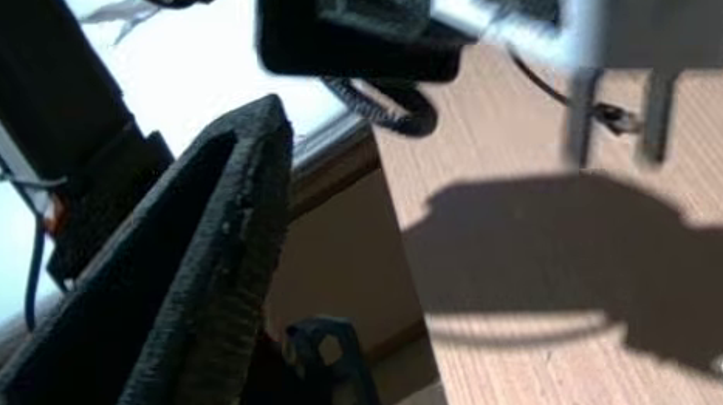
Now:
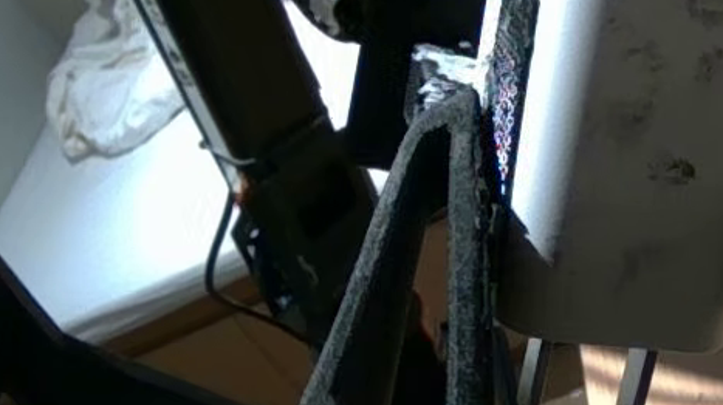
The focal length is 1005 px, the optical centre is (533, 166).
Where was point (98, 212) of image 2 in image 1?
out of view
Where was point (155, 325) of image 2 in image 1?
out of view
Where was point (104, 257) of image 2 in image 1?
out of view
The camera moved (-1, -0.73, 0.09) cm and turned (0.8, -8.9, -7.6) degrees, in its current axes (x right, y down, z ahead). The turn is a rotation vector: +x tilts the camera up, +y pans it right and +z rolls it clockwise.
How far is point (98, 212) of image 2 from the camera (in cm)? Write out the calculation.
Same point in image 1: out of view, so can't triangulate
Estimated depth: about 164.3 cm
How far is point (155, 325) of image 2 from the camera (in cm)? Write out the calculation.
Same point in image 1: out of view, so can't triangulate
Estimated depth: about 135.4 cm
